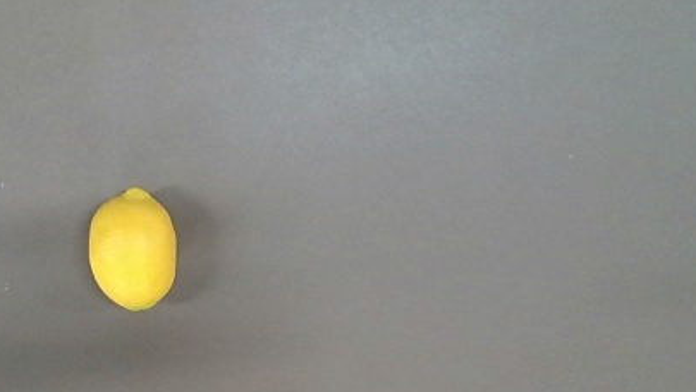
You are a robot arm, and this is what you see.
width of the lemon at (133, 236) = 61 mm.
